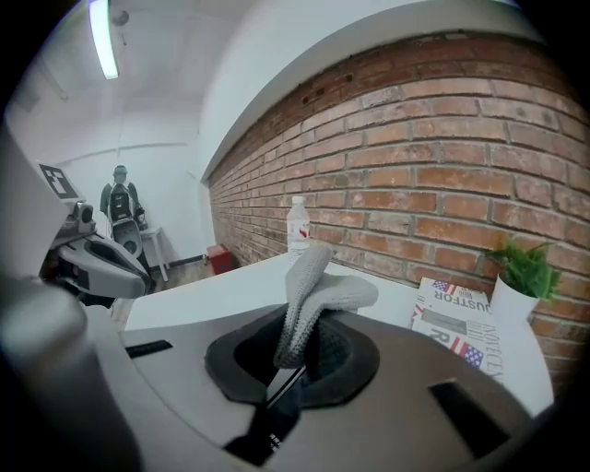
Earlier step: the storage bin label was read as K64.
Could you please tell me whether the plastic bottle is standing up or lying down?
Standing upright
How far away from the viewer does the cloth at [317, 288] sit? Answer in inches.
That's 3.7 inches.
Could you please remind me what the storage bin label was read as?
The storage bin label was read as K64.
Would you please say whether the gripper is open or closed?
The gripper appears to be closed on the item it is holding.
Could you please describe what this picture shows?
A wide-angle view shows a gripper holding a grey knitted cloth over a white table with a bottle, a printed item and a potted plant, beside a brick wall.
Report the point-to-point distance between the cloth at [317, 288] and the spot at pixel [414, 260]. Answer in inches.
Somewhere around 13.4 inches.
Checking: how far is the spot at pixel [367, 222] from my camera right now? Answer in inches.
Estimated at 14.5 inches.
